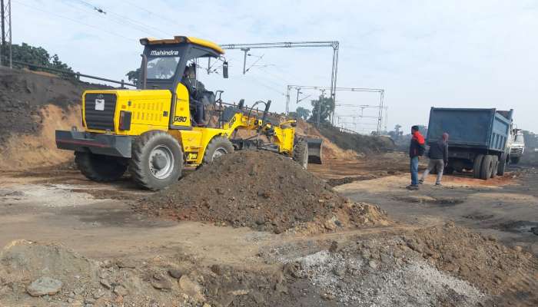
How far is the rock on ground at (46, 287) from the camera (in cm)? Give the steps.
Edges: (26, 288), (62, 284)
Physical span ~ 26.8 cm
Apparent span = sqrt((62 - 26)**2 + (288 - 284)**2) = 36 px
Focal length ~ 420 px
Distance from the camera = focal length * physical span / apparent span = 420 * 26.8 / 36 = 312.7 cm
